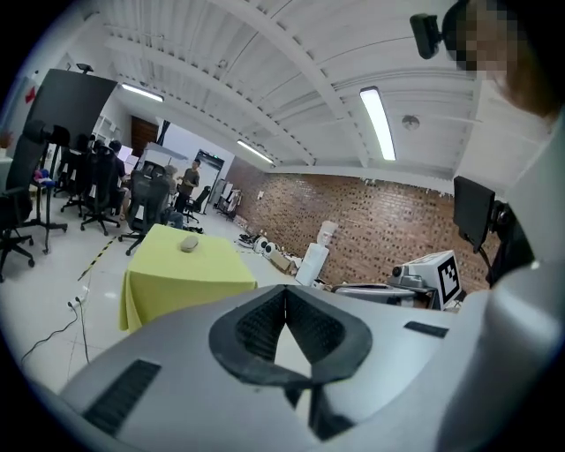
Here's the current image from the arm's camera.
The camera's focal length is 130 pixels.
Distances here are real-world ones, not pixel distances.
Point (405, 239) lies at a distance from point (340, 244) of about 116 centimeters.
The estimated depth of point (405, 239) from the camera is 166 centimeters.
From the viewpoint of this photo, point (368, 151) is 216 centimeters away.
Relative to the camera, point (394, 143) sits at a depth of 160 centimeters.
